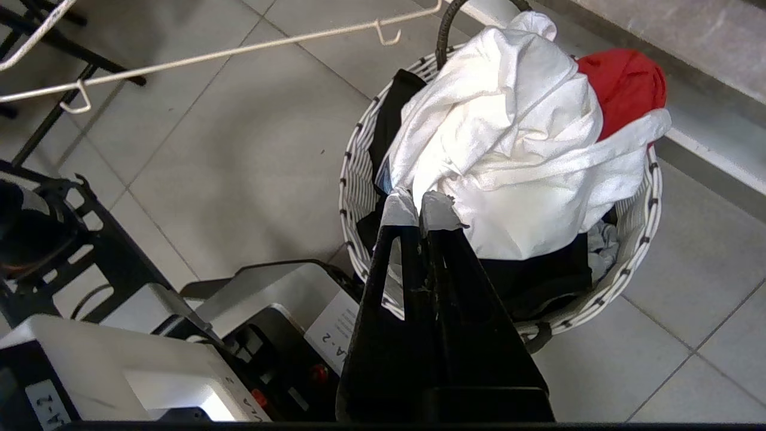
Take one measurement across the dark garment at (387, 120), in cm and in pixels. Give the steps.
True span ≈ 12.0 cm
Opposite edges: (370, 153), (413, 74)
Span in the image = √((413 - 370)² + (153 - 74)²) = 90 px
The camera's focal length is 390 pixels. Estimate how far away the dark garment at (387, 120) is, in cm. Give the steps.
Distance = focal length · true span / span in the image = 390 · 12.0 / 90 = 52.0 cm
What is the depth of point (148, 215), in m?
1.046
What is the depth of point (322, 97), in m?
0.937
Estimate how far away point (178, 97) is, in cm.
108.0
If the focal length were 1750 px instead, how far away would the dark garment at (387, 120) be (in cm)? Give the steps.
Distance = focal length · true span / span in the image = 1750 · 12.0 / 90 = 233.3 cm
